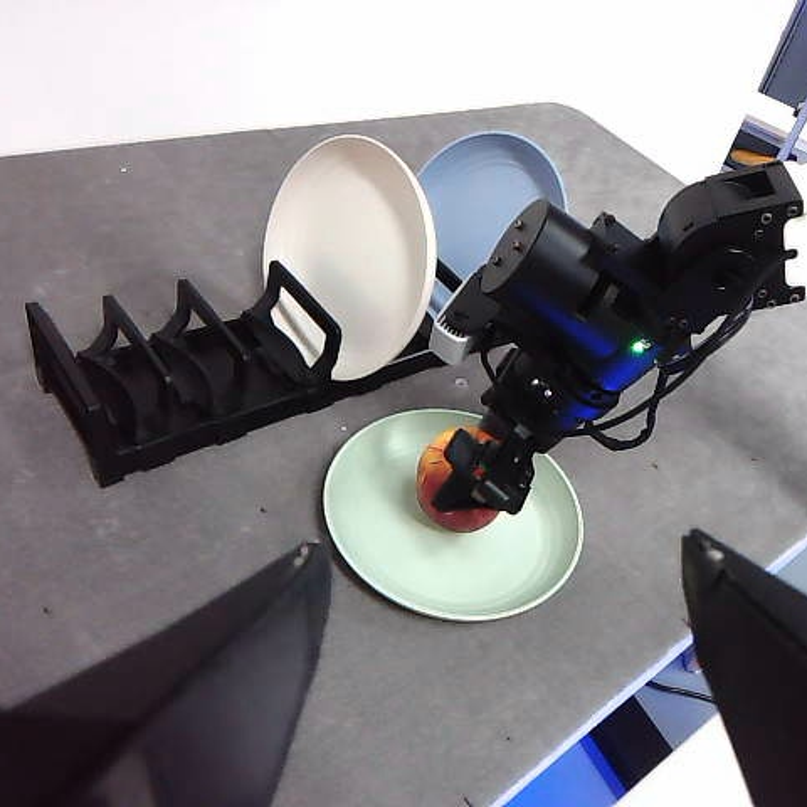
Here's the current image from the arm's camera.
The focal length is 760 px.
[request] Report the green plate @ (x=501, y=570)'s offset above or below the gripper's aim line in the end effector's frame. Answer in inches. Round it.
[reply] The up/down offset of the green plate @ (x=501, y=570) from the tool axis, in the gripper's own frame, is 10 in down.
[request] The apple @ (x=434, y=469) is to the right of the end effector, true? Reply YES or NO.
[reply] NO
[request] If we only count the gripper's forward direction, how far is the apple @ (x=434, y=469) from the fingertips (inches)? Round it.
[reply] In the pointing direction, the distance still to close between the jaws and the apple @ (x=434, y=469) is 15 in.
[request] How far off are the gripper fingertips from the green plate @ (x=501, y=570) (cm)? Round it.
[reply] The green plate @ (x=501, y=570) sits 45 cm from the gripper's fingertips.
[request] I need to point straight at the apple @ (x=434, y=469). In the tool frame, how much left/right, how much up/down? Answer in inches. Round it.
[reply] The in-plane displacement from the gripper axis to the apple @ (x=434, y=469) amounts to 2 in left and 6 in down.
